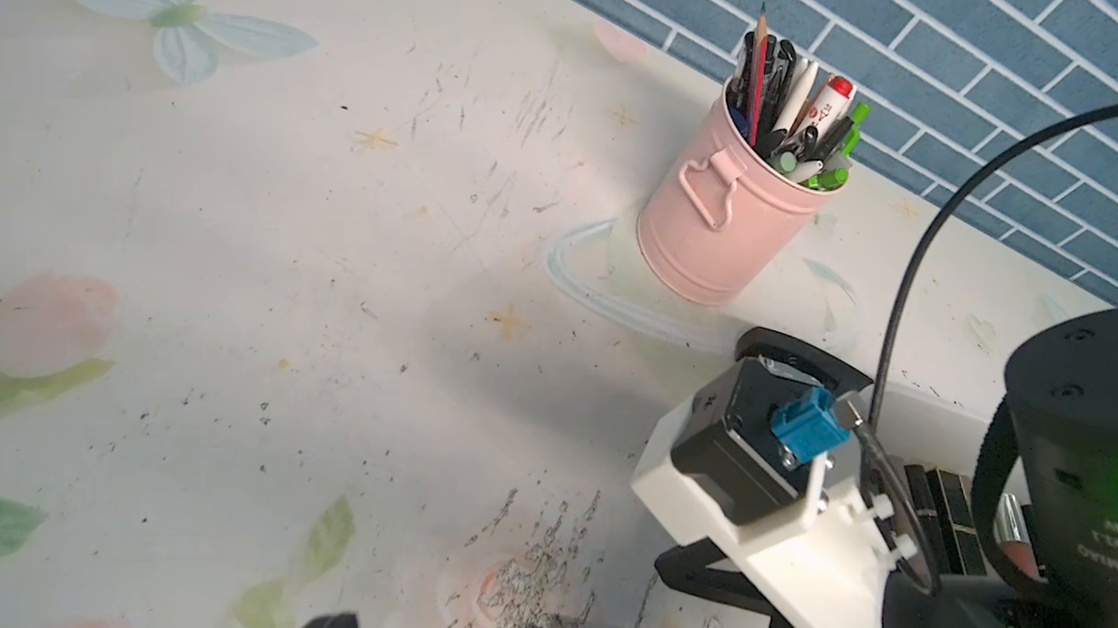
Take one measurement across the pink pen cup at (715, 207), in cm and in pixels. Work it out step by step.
True size ~ 8.3 cm
Edges: (670, 168), (773, 256)
Size in the image = sqrt((773 - 670)**2 + (256 - 168)**2) = 135 px
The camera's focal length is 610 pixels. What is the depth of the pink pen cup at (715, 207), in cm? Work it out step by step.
Distance from the camera = focal length * true size / size in the image = 610 * 8.3 / 135 = 37.5 cm
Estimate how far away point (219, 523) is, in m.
0.24
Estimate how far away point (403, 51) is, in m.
0.42
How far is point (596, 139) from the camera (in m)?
0.46
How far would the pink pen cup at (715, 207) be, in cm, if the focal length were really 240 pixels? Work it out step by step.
Distance from the camera = focal length * true size / size in the image = 240 * 8.3 / 135 = 14.8 cm
